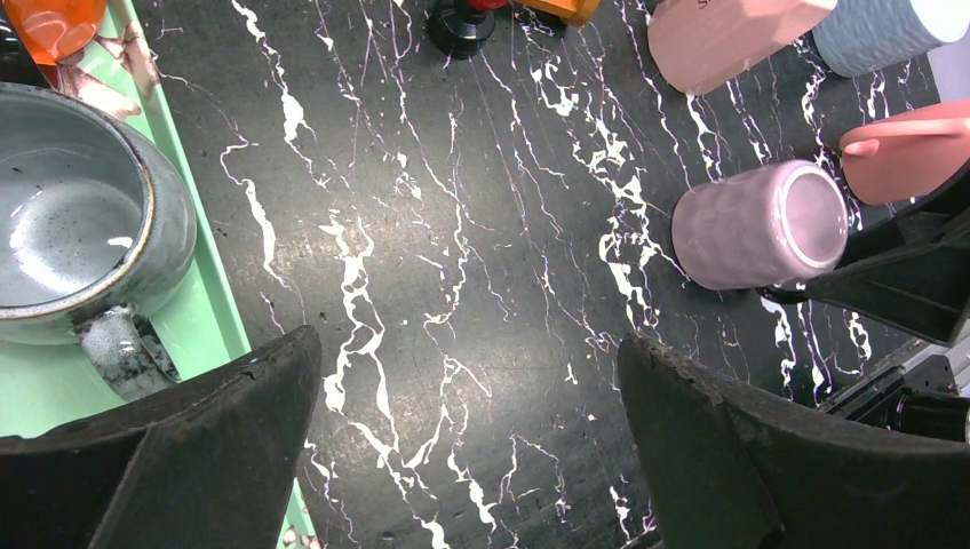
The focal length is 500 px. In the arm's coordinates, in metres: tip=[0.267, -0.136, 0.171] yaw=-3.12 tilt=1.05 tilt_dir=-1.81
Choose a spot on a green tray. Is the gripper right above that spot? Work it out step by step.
Green tray: pixel (55, 391)
Spot straight below the gripper: (363, 337)
Gap right in the image ≈ -0.145 m
Gap up in the image ≈ -0.026 m
Image right, in the arm's axes = (cos(yaw), sin(yaw)) = (cos(-3.12), sin(-3.12)) = (-1.000, -0.022)
Image up, in the arm's axes = (-sin(yaw), cos(yaw)) = (0.022, -1.000)
Move = gap right × image right + gap up × image up = -0.145 × (-1.000, -0.022) + (-0.026) × (0.022, -1.000) = (0.144, 0.029) m
Goal = tip + move = (0.267, -0.136) + (0.144, 0.029) = (0.411, -0.107) m
Distance to move = √(0.144² + 0.029²) = 0.147 m
Lined up (within 0.02 m)? 0.147 ≥ 0.02, so no
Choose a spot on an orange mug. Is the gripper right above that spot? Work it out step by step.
Orange mug: pixel (55, 23)
Spot straight below the gripper: (363, 337)
Gap right in the image ≈ -0.148 m
Gap up in the image ≈ 0.139 m
Image right, in the arm's axes = (cos(yaw), sin(yaw)) = (cos(-3.12), sin(-3.12)) = (-1.000, -0.022)
Image up, in the arm's axes = (-sin(yaw), cos(yaw)) = (0.022, -1.000)
Move = gap right × image right + gap up × image up = -0.148 × (-1.000, -0.022) + 0.139 × (0.022, -1.000) = (0.151, -0.136) m
Goal = tip + move = (0.267, -0.136) + (0.151, -0.136) = (0.418, -0.272) m
Distance to move = √(0.151² + (-0.136)²) = 0.203 m
Lined up (within 0.02 m)? 0.203 ≥ 0.02, so no
